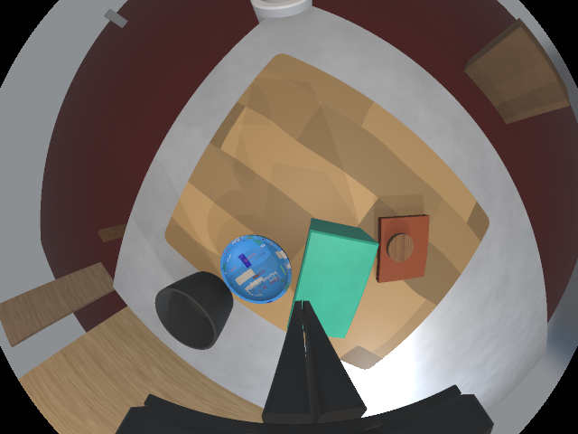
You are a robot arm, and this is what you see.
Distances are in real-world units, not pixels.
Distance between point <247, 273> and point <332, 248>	12 centimeters
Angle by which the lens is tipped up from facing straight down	10°
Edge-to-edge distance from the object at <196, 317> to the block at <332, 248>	7 centimeters
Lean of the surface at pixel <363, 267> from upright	90°
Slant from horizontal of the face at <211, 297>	85°
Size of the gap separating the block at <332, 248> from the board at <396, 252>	2 centimeters
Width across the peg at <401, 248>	3 centimeters
